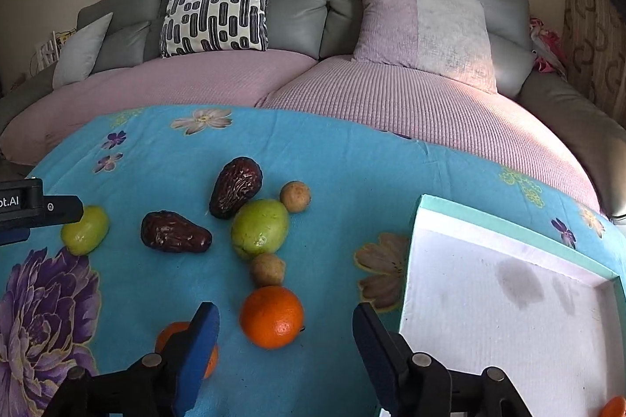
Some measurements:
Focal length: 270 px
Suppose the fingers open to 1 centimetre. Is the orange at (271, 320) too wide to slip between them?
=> Yes.
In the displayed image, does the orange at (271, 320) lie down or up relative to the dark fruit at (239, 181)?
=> Down.
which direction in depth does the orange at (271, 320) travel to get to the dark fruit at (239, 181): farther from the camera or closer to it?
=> Farther.
